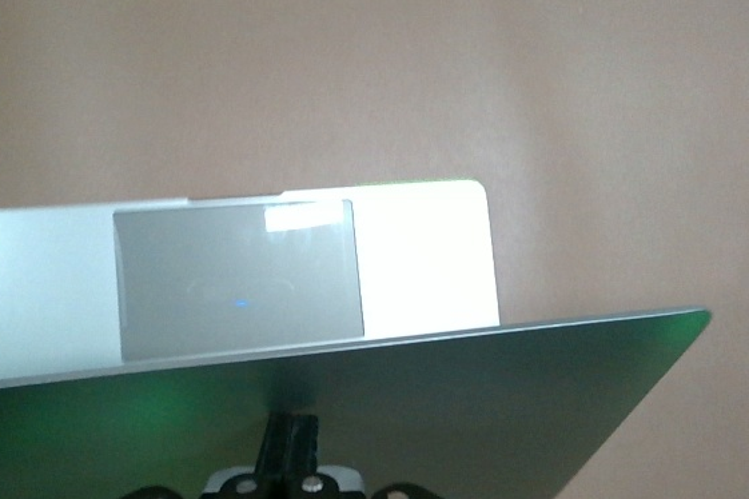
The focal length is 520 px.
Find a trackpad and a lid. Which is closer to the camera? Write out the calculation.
Trackpad: pixel (239, 278), depth ~ 29.4 cm
Lid: pixel (469, 407), depth ~ 17.7 cm
Comparison: 17.7 < 29.4
Answer: lid
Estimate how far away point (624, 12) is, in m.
0.353
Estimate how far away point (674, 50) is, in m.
0.356
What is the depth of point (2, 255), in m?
0.275
